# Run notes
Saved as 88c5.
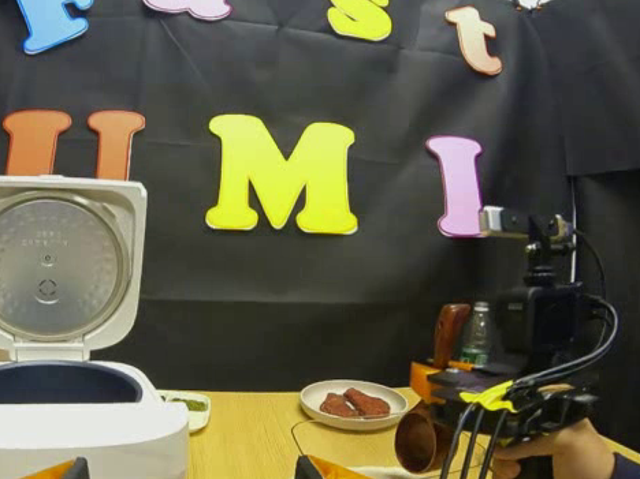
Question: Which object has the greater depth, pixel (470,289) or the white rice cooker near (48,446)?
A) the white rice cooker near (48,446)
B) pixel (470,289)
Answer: B

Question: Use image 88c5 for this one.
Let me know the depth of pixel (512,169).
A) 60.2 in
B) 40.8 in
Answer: B

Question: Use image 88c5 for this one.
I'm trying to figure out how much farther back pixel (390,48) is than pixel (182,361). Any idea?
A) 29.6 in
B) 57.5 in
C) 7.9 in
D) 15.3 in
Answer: C

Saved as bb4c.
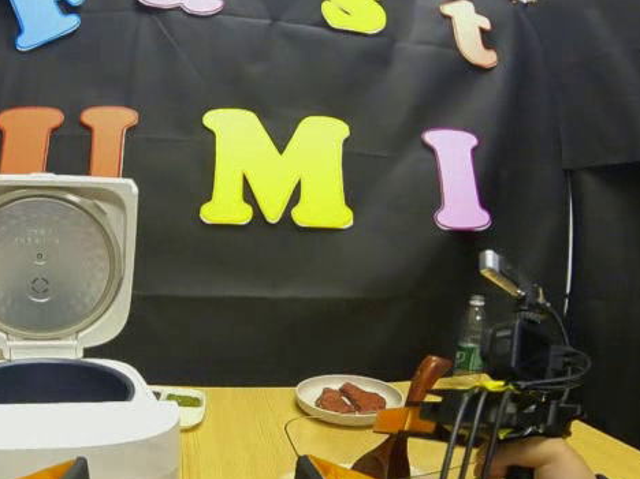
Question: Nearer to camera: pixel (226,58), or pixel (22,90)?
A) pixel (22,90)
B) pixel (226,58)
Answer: A

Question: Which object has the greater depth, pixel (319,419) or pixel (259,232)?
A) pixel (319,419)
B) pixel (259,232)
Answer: B

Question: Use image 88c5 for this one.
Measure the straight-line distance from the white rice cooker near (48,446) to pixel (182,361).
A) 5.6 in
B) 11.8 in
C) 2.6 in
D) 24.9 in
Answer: D

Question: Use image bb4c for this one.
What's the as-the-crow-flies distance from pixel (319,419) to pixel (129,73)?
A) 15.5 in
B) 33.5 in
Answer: B

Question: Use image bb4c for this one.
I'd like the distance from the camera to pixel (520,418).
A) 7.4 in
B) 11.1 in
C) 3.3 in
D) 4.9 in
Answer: B

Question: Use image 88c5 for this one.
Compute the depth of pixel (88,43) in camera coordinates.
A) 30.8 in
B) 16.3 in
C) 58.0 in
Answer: A

